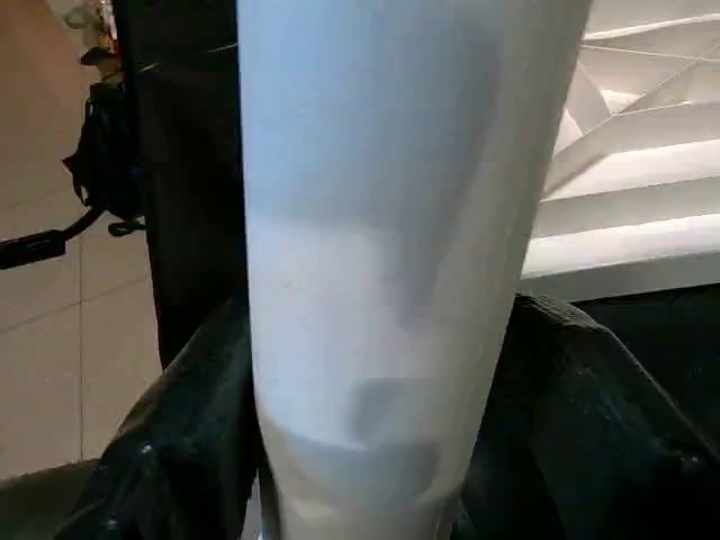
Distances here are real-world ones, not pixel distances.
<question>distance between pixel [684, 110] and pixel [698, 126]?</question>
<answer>1.5 cm.</answer>
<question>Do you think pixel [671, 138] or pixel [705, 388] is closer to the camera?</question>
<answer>Pixel [705, 388].</answer>
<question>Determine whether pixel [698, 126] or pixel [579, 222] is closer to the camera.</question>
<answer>Pixel [579, 222].</answer>
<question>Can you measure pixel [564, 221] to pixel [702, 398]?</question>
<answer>11.6 cm.</answer>
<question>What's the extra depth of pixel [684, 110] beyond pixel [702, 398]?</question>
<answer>8.9 cm.</answer>
